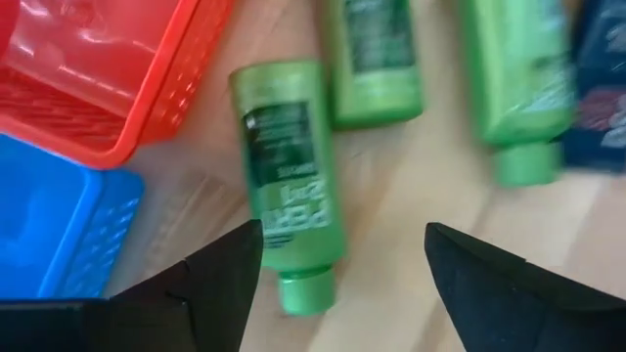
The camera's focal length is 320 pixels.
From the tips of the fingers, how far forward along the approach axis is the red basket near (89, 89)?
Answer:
7.4 centimetres more.
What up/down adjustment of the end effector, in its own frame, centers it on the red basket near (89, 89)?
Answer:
Shift 4.3 centimetres up.
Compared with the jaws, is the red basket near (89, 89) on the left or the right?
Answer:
My answer: left.
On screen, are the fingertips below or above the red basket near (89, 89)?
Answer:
In the photo, the fingertips are below the red basket near (89, 89).
